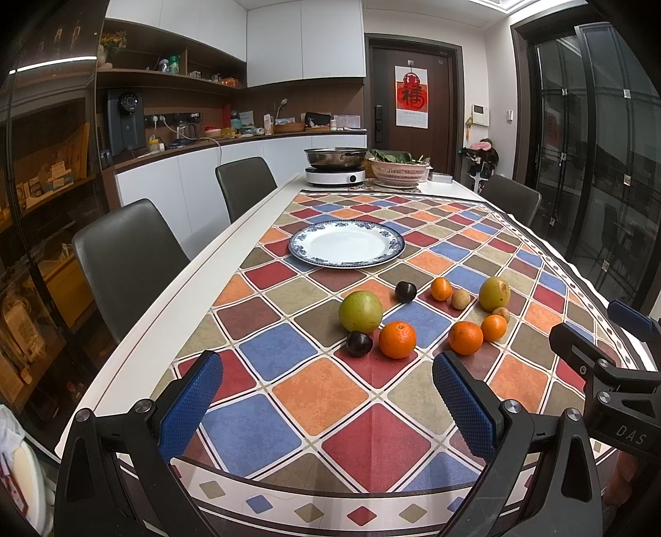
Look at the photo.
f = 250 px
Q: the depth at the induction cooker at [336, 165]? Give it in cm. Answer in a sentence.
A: From where the picture was taken, the induction cooker at [336, 165] is about 90.3 centimetres away.
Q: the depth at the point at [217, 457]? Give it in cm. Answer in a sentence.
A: From where the picture was taken, the point at [217, 457] is about 15.8 centimetres away.
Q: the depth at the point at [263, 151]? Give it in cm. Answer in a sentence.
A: From where the picture was taken, the point at [263, 151] is about 187.6 centimetres away.
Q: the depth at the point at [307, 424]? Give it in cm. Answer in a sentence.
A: From where the picture was taken, the point at [307, 424] is about 19.1 centimetres away.
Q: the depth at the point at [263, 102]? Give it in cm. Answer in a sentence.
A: From where the picture was taken, the point at [263, 102] is about 190.4 centimetres away.
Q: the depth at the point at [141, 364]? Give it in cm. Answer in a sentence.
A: From where the picture was taken, the point at [141, 364] is about 23.5 centimetres away.
